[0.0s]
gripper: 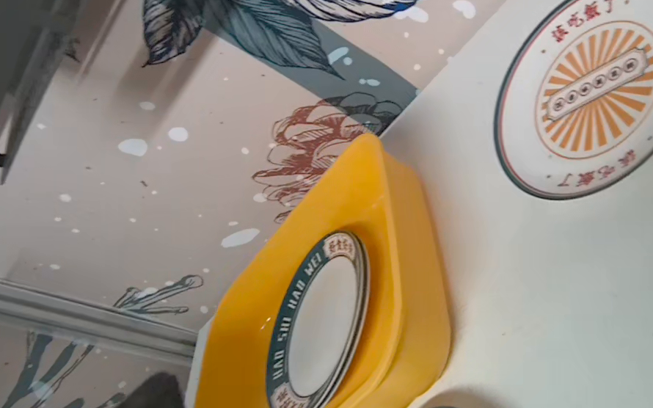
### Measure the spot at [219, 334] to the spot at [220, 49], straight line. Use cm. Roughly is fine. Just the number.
32

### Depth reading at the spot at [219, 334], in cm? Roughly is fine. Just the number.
68

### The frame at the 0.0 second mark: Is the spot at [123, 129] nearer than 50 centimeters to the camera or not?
No

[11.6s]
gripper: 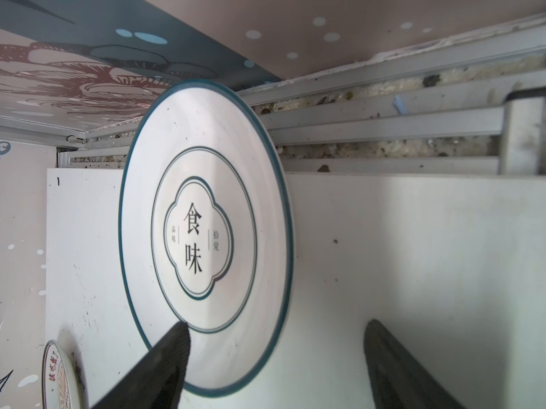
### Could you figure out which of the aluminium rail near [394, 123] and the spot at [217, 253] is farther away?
spot at [217, 253]

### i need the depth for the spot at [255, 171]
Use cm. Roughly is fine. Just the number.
12

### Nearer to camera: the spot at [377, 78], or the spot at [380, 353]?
spot at [380, 353]

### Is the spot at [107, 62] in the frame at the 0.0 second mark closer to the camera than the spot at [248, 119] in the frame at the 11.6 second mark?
No

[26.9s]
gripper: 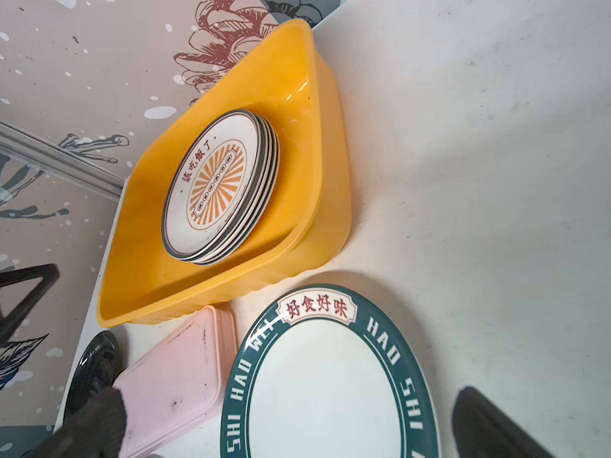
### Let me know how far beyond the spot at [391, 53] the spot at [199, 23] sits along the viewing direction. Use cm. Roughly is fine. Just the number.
13

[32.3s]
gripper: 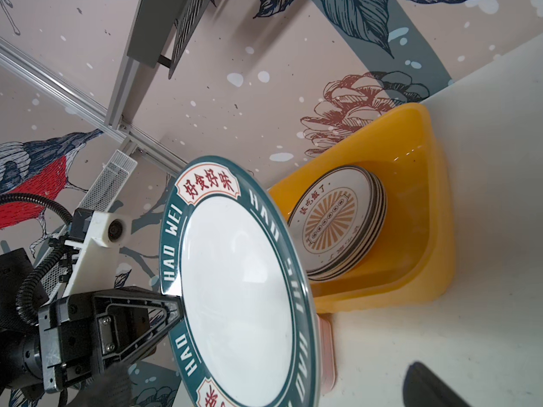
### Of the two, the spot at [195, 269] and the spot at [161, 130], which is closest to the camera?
spot at [195, 269]

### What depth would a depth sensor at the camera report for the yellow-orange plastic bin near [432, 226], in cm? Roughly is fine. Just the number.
26

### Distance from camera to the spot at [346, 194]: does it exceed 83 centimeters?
No

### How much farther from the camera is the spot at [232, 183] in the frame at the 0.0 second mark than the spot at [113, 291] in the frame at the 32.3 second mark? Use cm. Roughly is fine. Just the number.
48

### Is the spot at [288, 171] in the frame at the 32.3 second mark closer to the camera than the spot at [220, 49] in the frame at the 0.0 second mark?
No

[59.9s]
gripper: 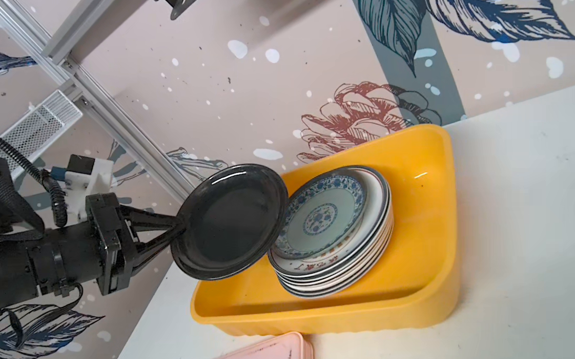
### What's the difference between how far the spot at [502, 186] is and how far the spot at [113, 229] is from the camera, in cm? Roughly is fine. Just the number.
6

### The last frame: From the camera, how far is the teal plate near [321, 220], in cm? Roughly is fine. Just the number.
47

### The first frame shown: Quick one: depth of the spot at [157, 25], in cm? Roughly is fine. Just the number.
57

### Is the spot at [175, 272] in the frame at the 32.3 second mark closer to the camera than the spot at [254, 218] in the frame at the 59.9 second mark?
Yes

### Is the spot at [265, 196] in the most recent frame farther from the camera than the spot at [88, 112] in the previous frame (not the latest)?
No

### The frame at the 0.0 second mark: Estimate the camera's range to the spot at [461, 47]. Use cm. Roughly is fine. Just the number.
55

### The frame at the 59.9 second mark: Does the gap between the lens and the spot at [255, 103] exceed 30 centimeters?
Yes

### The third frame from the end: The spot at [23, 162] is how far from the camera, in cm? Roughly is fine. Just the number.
65

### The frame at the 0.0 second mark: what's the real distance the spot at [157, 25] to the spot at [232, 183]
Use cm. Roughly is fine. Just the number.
23

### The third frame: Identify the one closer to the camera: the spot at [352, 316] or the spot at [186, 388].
spot at [352, 316]

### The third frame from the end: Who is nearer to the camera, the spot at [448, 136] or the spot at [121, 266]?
spot at [448, 136]

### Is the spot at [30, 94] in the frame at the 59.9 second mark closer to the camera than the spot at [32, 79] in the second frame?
No

